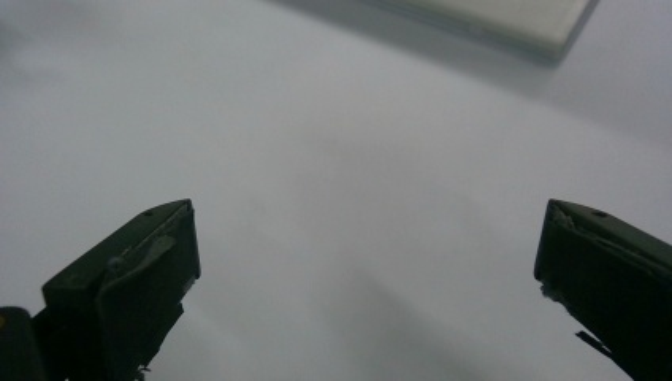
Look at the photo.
**Question:** Give me the depth of the spot at 617,116.
**Answer:** roughly 21.6 cm

**Question:** Find a white table. Give the pixel, then the depth in centimetres.
**Answer:** 341,159, 19.9 cm

**Question:** what depth is the spot at 229,302 at
**Answer:** roughly 15.2 cm

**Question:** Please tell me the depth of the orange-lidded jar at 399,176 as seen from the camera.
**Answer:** This image doesn't seem to have an orange-lidded jar in it.

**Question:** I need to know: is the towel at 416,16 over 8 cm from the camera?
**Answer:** I can't find the towel in this picture.

